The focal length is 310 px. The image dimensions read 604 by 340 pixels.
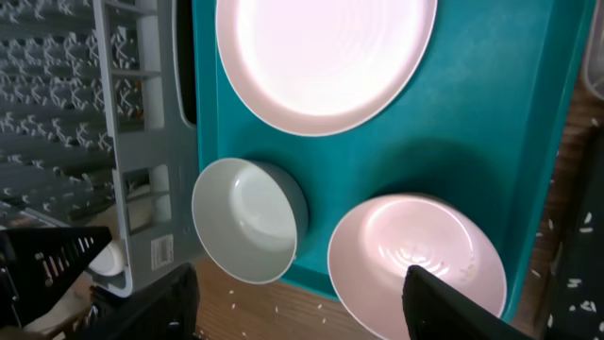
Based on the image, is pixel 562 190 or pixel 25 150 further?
pixel 25 150

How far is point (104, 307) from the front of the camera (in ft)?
1.587

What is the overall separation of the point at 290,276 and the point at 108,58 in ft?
0.833

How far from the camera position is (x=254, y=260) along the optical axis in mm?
309

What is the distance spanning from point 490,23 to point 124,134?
29.2cm

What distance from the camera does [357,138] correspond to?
26.0 cm

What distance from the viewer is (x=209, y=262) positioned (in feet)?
1.265

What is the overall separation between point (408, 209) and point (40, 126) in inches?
21.50

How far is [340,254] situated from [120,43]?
0.819ft

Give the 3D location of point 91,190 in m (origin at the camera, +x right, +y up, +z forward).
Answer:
(-0.306, -0.032, 0.446)

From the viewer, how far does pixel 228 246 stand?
0.318 meters

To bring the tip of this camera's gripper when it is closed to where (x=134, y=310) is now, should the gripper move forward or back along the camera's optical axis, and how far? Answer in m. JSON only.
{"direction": "back", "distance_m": 0.031}

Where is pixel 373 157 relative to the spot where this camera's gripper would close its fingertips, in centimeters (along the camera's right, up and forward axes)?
(6.2, 4.4, 16.2)

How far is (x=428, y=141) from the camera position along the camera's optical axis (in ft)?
0.765

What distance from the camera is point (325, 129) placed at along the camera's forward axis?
0.255 m

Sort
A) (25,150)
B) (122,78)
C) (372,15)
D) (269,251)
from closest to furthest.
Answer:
(372,15) < (122,78) < (269,251) < (25,150)

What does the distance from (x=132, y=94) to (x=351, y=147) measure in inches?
7.72

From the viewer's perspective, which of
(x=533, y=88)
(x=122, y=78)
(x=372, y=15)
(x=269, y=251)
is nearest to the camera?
(x=533, y=88)

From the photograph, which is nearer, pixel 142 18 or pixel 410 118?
pixel 410 118

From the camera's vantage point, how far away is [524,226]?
0.673 ft

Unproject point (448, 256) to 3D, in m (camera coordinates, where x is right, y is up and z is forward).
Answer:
(0.118, -0.069, 0.241)

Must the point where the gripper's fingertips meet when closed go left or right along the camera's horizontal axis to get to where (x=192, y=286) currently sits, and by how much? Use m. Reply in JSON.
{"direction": "left", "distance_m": 0.032}

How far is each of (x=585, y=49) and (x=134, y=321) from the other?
0.249 m

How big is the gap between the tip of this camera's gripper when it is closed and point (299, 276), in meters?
0.226

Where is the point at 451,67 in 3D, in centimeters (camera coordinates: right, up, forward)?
(10.8, 7.2, 21.6)

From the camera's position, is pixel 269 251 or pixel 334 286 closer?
pixel 334 286

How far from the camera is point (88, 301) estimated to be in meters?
0.538
